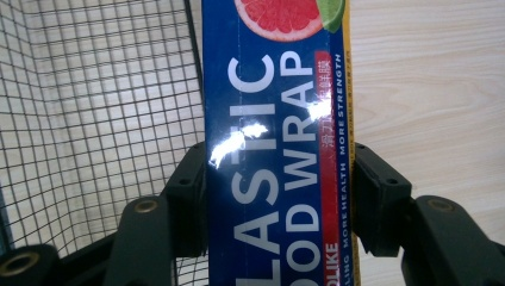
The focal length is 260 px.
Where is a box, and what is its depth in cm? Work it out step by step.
Location: (278, 92)
Edges: (206, 145), (351, 140)
Apparent span = √((351 − 206)² + (145 − 140)²) = 145 px
True span ≈ 4.1 cm
Distance = focal length × true span ÷ apparent span = 260 × 4.1 ÷ 145 = 7.4 cm
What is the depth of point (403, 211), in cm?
6.8
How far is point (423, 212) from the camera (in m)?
0.060
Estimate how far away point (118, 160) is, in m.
0.243
